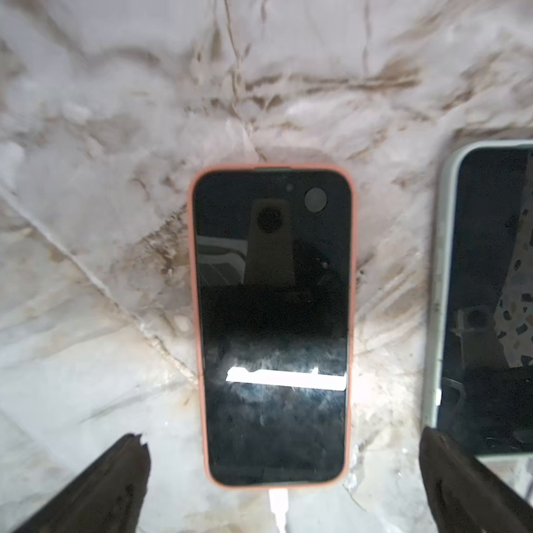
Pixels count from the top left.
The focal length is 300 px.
Straight-line range from the fingertips to the phone seen at (272, 226): 7.9 cm.
